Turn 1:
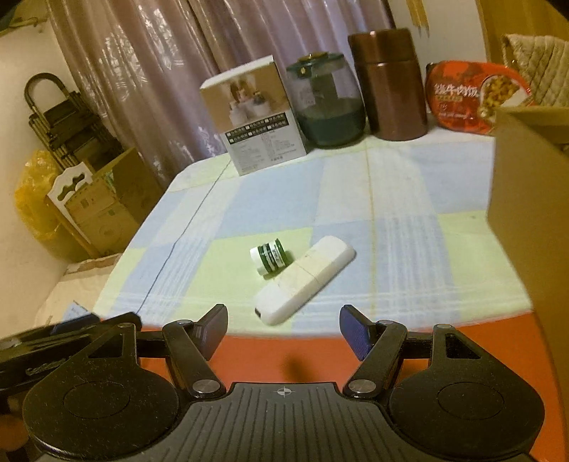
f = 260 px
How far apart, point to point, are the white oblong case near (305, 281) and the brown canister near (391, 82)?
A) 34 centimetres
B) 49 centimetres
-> A
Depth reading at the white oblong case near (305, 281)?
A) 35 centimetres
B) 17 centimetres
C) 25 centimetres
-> C
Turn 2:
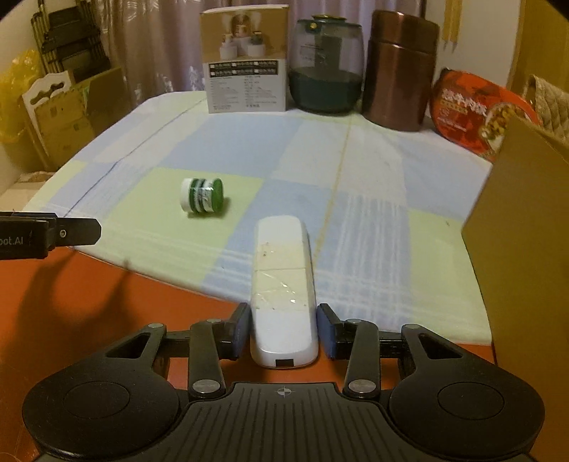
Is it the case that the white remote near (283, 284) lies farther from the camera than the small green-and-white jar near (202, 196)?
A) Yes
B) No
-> B
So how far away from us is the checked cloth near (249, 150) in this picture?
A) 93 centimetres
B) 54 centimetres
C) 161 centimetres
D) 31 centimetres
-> D
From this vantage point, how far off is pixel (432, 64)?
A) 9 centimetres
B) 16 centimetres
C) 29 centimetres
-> C
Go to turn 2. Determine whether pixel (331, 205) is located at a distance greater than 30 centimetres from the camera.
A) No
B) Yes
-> A
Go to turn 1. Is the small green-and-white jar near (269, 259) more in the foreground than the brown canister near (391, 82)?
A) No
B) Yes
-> B
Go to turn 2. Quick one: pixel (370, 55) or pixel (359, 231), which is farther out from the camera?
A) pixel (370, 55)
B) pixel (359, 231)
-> A
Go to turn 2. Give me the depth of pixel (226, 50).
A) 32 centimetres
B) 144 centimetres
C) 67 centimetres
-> A
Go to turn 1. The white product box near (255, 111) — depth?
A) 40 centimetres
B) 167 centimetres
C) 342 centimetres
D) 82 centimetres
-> A
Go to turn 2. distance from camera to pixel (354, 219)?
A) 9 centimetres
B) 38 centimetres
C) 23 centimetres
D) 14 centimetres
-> C
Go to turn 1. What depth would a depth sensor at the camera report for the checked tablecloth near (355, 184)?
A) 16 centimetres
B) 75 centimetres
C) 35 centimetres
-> C
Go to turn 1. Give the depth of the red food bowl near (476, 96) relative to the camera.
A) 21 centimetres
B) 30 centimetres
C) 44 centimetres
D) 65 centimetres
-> B
